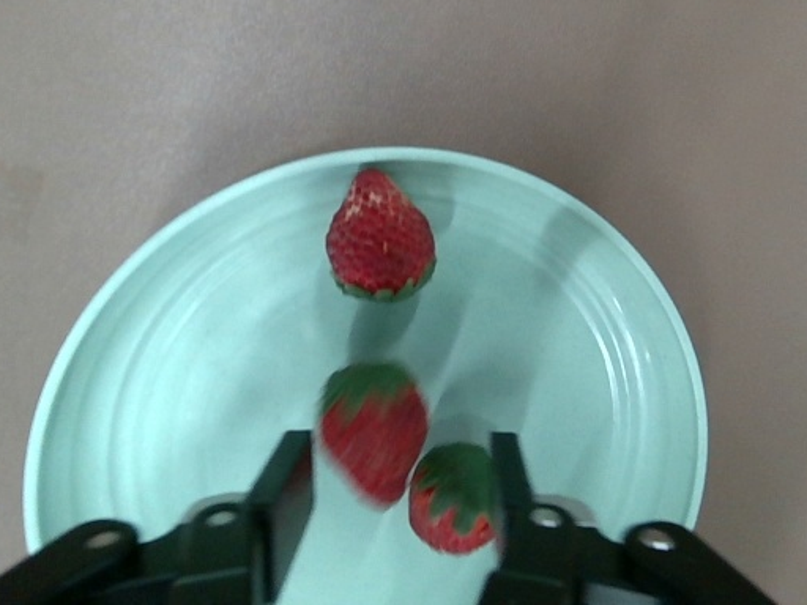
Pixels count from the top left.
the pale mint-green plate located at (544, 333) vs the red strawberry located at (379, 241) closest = the red strawberry
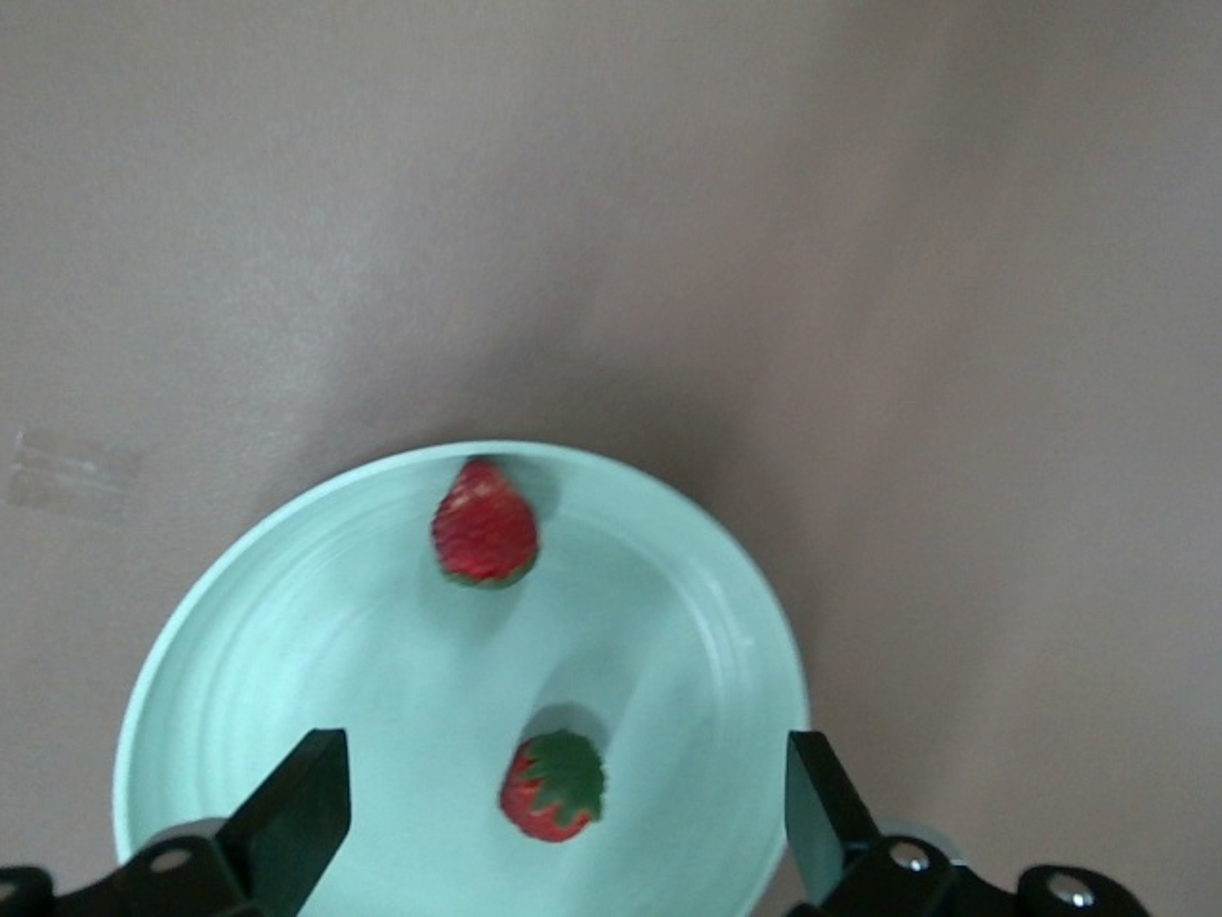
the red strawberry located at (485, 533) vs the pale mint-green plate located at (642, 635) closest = the red strawberry
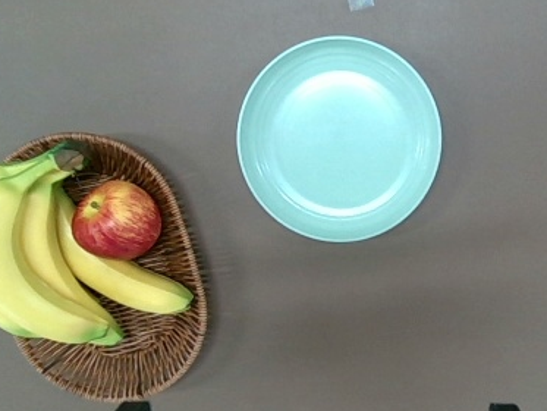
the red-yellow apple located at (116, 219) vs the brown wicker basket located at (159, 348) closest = the red-yellow apple
